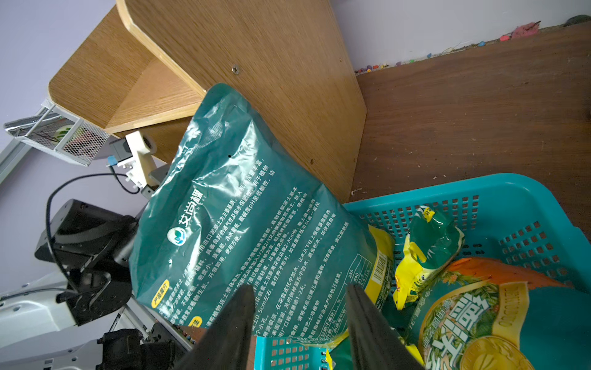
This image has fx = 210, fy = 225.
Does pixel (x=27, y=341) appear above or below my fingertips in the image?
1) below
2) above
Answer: 1) below
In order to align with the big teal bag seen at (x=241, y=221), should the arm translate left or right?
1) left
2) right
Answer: 1) left
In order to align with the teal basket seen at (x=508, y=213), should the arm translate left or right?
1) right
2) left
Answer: 1) right
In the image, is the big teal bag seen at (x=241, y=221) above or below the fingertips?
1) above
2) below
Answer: 1) above
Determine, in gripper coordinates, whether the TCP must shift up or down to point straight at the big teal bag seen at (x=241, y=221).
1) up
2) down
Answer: 2) down
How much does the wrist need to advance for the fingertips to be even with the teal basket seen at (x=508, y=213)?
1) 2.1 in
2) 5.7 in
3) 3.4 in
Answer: 2) 5.7 in
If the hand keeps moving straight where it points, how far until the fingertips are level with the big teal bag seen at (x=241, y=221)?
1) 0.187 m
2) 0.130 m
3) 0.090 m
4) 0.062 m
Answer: 3) 0.090 m
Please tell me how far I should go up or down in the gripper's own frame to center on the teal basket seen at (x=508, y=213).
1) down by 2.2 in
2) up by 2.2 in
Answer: 1) down by 2.2 in
